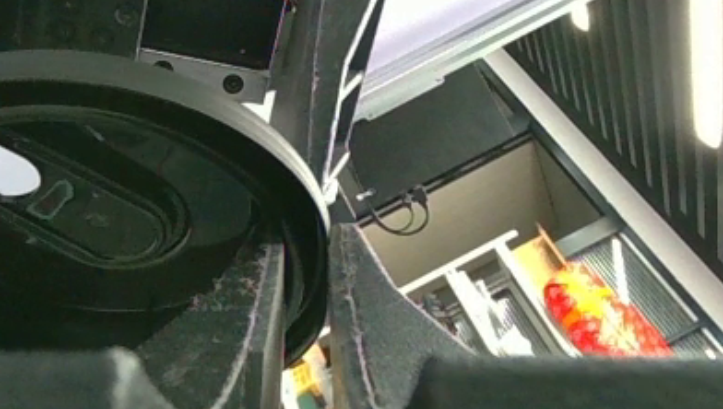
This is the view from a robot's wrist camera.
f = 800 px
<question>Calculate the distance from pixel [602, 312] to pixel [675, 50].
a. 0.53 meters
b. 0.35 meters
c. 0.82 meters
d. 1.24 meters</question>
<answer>d. 1.24 meters</answer>
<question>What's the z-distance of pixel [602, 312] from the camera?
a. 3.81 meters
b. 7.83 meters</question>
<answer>a. 3.81 meters</answer>
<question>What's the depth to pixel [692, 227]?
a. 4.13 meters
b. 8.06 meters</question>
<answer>a. 4.13 meters</answer>
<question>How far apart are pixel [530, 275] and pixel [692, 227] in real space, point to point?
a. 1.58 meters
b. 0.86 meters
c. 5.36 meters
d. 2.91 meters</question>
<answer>b. 0.86 meters</answer>
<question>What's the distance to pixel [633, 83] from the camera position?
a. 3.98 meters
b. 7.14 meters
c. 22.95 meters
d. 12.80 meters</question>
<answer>a. 3.98 meters</answer>
